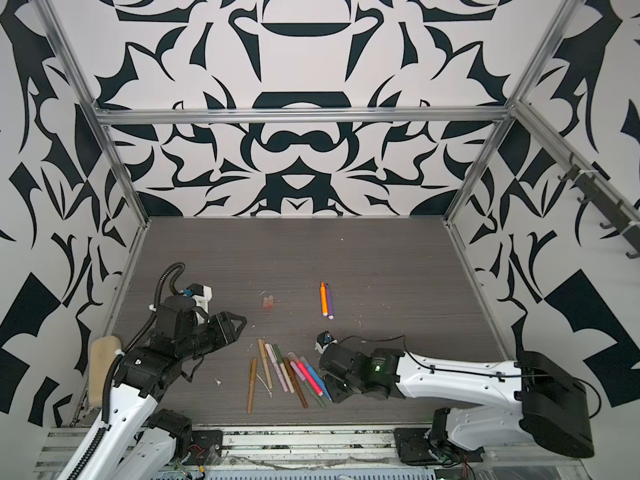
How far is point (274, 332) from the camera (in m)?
0.946
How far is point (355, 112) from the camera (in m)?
0.951
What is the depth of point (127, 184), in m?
1.123
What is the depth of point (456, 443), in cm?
62.2
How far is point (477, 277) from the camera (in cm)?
111.9
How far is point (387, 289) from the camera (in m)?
1.036
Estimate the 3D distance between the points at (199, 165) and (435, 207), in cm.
88.9
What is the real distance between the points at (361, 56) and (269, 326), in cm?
77.9
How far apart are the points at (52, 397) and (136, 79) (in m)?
0.844
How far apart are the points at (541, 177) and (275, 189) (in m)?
0.773
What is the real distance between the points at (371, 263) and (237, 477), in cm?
73.7
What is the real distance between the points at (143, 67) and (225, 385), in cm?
86.8
